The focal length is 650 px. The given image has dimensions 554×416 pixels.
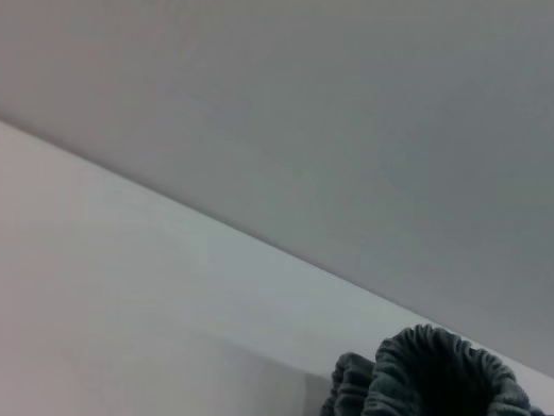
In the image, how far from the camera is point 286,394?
27.8 centimetres

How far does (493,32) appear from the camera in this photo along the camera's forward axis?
29.2cm

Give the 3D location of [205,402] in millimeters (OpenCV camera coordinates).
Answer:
(-27, 75, 250)

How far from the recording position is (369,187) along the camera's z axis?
0.337 m

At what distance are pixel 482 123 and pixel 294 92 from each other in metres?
0.093

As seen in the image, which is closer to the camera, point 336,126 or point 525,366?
point 336,126

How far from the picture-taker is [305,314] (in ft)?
1.081

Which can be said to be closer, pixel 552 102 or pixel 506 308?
pixel 552 102

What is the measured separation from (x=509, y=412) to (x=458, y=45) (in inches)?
6.53

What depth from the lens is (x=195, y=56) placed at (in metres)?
0.304

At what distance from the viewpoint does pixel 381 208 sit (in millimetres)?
344

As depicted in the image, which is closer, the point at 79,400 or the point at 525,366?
the point at 79,400

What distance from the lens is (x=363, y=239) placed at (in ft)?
1.169

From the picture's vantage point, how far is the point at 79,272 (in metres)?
0.267

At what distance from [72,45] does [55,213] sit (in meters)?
0.080

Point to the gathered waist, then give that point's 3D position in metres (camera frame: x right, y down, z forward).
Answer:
[431,395], at (0.055, 0.067, 0.233)

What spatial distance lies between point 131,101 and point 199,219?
70 millimetres

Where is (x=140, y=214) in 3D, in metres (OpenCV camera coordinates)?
(-0.067, 0.003, 0.319)
